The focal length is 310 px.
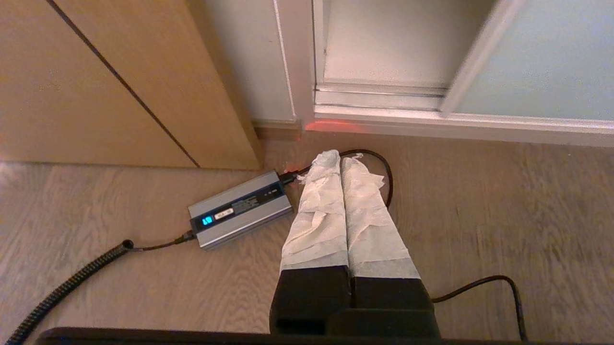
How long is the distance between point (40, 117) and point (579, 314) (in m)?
1.175

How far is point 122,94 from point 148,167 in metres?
0.356

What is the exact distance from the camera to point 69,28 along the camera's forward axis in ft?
1.339

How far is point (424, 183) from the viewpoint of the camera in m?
0.785

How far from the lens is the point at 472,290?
0.681 metres

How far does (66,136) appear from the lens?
68.6cm

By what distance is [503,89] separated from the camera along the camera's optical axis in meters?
0.679

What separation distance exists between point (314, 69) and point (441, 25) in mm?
428

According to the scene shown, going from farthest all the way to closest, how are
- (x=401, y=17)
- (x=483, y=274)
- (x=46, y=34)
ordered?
(x=401, y=17)
(x=483, y=274)
(x=46, y=34)

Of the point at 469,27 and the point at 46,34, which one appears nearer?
the point at 46,34

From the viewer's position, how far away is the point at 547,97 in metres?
0.692

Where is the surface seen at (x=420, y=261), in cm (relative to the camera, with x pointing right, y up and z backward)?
(25.5, -19.2, -70.1)

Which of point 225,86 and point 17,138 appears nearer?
point 225,86

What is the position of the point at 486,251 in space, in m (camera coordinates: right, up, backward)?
(0.411, -0.174, -0.713)

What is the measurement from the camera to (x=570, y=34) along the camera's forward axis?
1.774 feet

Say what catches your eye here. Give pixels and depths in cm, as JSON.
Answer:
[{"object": "grey power brick", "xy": [240, 209], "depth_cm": 73.1}, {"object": "wood floor", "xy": [479, 215], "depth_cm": 74.6}]

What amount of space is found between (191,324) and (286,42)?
62.7 cm

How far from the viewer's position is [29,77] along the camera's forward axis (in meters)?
0.504
